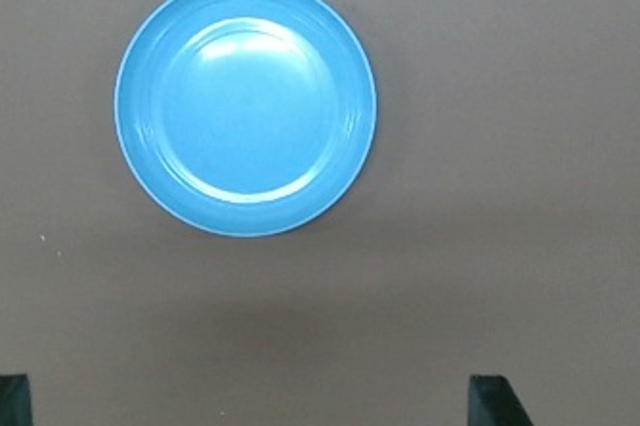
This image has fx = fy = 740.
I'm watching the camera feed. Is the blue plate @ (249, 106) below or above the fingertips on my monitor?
In the photo, the blue plate @ (249, 106) is above the fingertips.
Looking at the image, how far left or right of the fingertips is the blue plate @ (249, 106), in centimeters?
Should be 2.8 centimeters to the left.
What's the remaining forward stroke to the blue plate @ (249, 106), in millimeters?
Looks like 417 millimeters.
